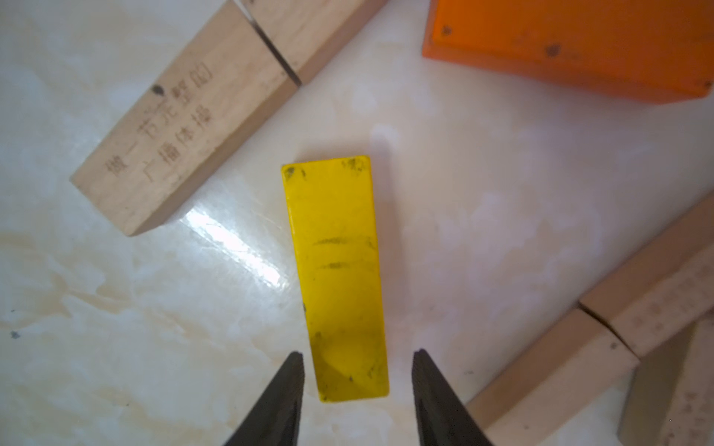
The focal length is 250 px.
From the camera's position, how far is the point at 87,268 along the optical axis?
0.104 metres

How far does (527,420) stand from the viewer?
0.107 meters

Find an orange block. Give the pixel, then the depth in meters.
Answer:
[572, 46], 0.074 meters

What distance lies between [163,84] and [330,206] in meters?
0.060

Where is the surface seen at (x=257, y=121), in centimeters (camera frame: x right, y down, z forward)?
(-3.2, -3.2, 8.4)

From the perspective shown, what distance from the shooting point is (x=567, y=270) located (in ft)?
0.350

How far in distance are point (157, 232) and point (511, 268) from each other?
0.147 metres

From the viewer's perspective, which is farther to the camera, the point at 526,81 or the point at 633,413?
the point at 633,413

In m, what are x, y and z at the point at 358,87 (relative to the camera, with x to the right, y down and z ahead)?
(0.002, -0.045, 0.088)

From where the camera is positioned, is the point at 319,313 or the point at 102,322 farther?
the point at 102,322

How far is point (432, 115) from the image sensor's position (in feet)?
0.298

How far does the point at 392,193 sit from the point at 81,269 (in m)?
0.132

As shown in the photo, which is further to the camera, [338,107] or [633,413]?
[633,413]

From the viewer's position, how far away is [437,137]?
0.093 meters

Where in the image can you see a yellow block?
(340, 270)

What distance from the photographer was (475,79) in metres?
0.088

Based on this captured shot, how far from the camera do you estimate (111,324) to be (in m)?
0.110

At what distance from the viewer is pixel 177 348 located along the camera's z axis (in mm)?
114

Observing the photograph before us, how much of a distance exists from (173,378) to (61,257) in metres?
0.067
